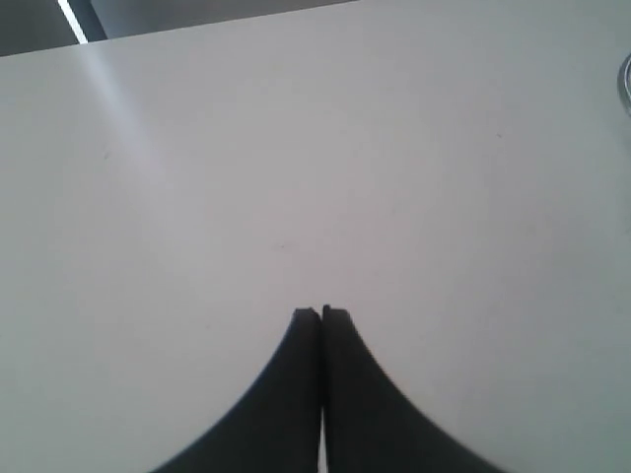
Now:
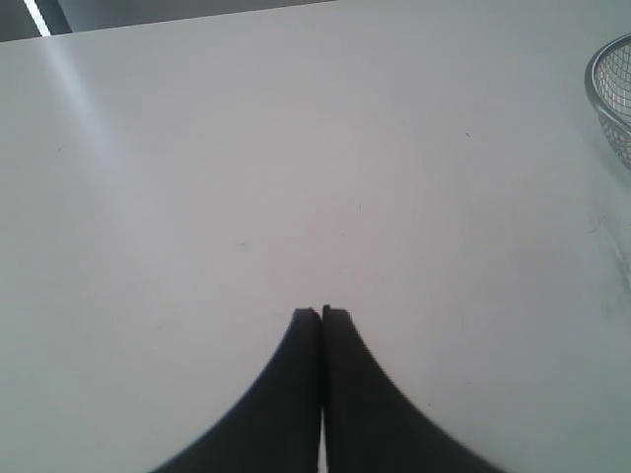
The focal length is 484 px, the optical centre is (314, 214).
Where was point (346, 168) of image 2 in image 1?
[376, 172]
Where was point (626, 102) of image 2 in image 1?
out of view
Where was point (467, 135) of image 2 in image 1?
[497, 138]
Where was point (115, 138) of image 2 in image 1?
[152, 145]
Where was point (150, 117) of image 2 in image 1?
[184, 124]
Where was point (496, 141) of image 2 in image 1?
[526, 143]
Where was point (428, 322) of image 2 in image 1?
[459, 328]
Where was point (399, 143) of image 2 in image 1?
[428, 147]
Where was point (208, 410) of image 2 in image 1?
hidden
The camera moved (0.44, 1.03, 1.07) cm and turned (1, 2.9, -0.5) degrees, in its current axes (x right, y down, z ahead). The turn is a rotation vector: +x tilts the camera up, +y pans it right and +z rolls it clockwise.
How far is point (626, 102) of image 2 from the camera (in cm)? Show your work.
Match in image 1: out of view, so can't triangulate
Depth by eye ≈ 36.0 cm
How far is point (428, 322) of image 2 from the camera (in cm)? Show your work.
Match in image 1: (459, 328)
Lens distortion: small
With the camera's turn undone = (459, 328) rotated by (-1, -2.9, 0.5) degrees = (432, 336)
Shift in y = 336 - 322 = 14 px
Pixels from centre = 336 - 214 = 122 px
Depth = (focal length × move down - pixels from centre × move ahead) / shift = (484 × 1.03 - 122 × 1.07) / 14 = (498.52 - 130.54) / 14 = 367.98 / 14 = 26.3 cm
